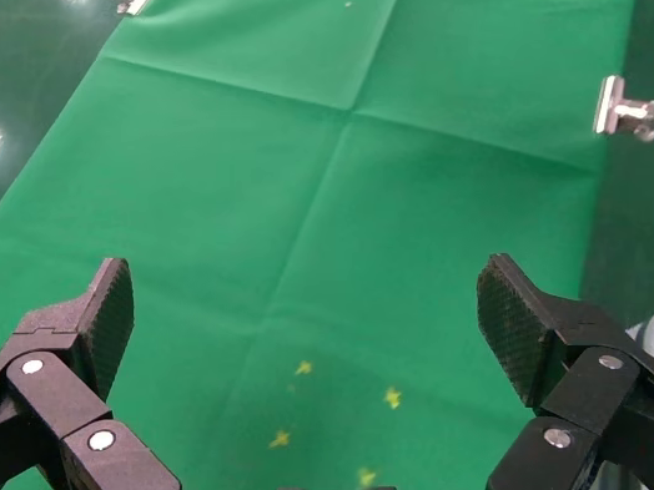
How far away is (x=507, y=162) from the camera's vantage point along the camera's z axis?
0.584 meters

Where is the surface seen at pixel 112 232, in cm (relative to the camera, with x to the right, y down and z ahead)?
(-22.0, -1.3, 53.8)

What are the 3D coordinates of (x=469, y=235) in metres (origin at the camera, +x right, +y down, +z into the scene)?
(0.137, -0.010, 0.546)

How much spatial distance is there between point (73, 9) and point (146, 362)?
0.480m

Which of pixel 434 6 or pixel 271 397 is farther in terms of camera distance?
pixel 434 6

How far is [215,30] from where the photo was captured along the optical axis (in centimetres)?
65.7

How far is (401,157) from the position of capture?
0.583m

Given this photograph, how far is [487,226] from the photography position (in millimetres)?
550

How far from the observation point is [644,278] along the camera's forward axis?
55.0cm

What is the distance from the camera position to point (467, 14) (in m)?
0.674

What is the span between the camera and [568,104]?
0.618 meters

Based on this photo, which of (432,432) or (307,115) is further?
(307,115)

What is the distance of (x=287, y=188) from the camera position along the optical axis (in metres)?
0.565

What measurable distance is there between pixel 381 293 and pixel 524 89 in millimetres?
297

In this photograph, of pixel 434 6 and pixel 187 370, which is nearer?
pixel 187 370

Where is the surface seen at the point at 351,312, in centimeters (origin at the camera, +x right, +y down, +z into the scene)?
(2.1, 6.3, 50.9)

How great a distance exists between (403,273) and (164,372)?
241mm

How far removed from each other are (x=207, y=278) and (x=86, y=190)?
172mm

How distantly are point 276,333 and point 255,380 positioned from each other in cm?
4.7

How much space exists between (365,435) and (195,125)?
37.0 centimetres

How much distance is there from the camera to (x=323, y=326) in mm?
503
